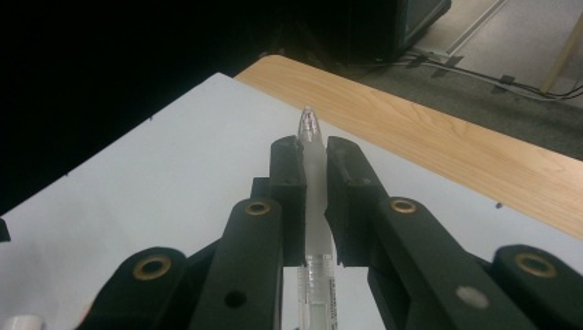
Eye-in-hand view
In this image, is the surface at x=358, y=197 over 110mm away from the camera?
No.

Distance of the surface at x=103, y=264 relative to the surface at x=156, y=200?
76mm.

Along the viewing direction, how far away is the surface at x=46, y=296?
268mm.

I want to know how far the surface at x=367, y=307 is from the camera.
216mm.

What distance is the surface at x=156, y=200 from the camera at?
320mm.

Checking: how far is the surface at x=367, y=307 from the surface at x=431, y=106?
1308mm.

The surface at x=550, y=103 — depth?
1232mm.

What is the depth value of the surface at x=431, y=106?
1335mm.

